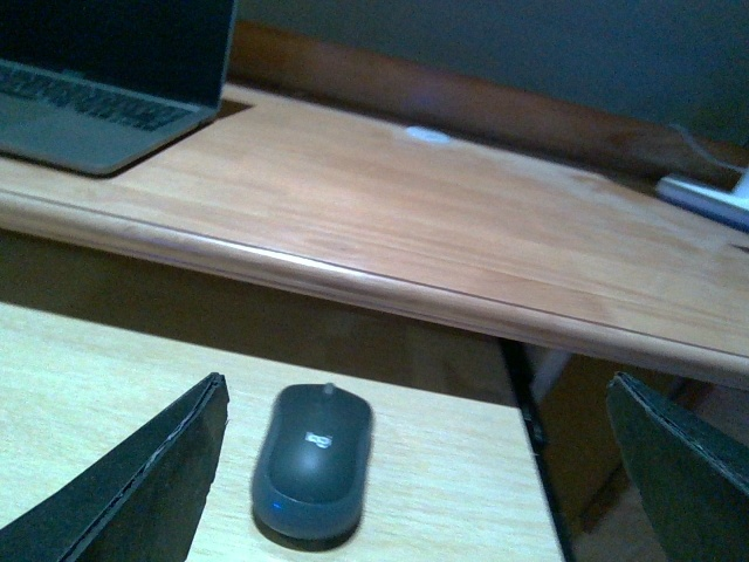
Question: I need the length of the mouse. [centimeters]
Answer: 8.1 cm

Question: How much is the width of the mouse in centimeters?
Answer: 5.2 cm

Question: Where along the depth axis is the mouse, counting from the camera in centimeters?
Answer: 21.5 cm

